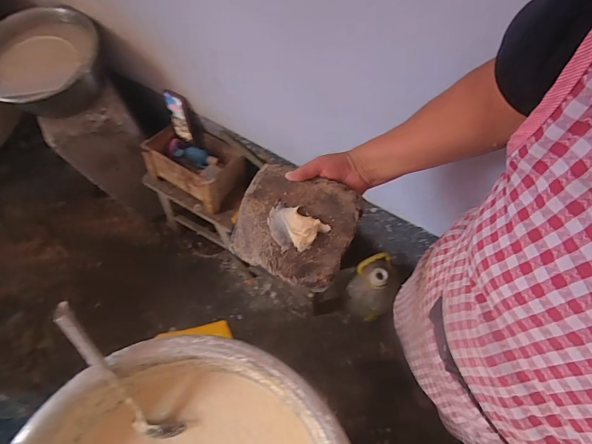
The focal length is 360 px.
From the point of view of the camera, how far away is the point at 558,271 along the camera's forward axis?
216 millimetres

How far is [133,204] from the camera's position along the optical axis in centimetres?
130.0

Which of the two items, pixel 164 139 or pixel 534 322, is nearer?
pixel 534 322

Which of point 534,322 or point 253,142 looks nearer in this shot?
point 534,322

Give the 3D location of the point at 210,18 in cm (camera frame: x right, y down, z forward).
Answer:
(-16.1, -38.4, 67.2)

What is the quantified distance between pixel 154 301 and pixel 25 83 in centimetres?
82.9

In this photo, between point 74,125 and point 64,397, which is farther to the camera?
point 74,125

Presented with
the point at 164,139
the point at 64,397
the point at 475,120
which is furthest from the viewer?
the point at 164,139

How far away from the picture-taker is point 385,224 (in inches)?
36.50

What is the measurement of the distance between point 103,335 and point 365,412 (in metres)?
0.975

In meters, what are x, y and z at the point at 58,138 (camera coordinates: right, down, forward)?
(-0.606, -0.212, 0.909)

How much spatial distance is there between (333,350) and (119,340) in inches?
30.32

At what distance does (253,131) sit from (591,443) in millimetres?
845

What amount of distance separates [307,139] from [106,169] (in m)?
0.635

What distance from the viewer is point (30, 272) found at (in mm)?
1375

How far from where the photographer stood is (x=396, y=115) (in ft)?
2.122

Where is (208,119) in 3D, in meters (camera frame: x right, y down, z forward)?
(-0.246, -0.289, 1.010)

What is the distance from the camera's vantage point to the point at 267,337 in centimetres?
126.4

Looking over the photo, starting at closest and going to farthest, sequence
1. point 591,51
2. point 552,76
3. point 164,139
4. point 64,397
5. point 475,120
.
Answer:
point 591,51 → point 552,76 → point 475,120 → point 64,397 → point 164,139

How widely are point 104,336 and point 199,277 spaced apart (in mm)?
405

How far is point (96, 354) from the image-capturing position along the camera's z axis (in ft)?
1.813

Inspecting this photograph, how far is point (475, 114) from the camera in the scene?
0.395 metres

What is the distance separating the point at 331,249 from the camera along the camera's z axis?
49.3 centimetres
